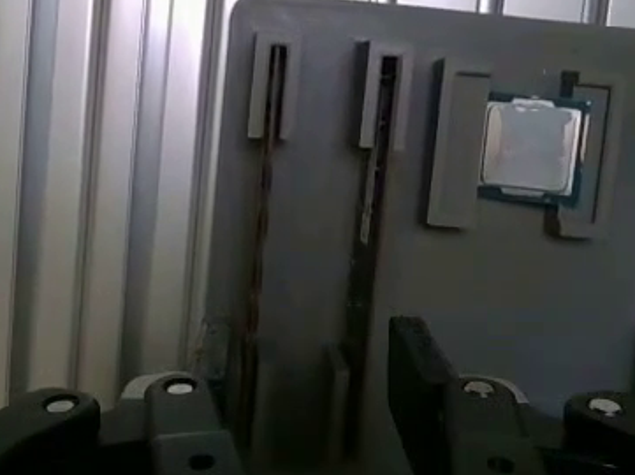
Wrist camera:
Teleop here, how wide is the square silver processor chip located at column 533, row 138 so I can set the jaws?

roughly 33 mm

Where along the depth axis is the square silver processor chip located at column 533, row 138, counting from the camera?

I'd say 239 mm.

